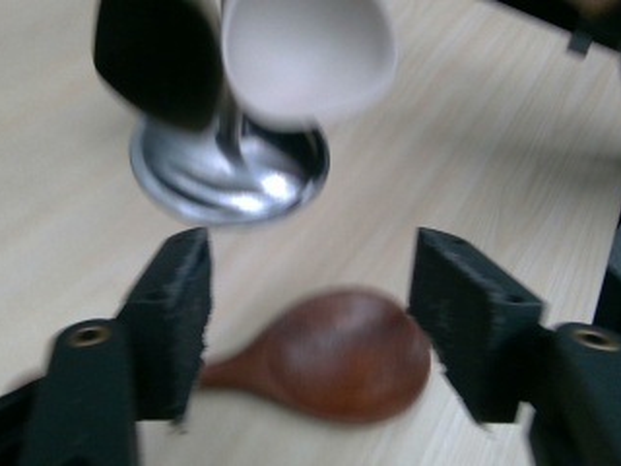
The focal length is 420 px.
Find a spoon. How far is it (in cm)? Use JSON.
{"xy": [336, 362], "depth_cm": 23.5}
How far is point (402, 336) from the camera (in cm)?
24.3
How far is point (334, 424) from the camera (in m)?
0.223
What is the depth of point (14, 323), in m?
0.229
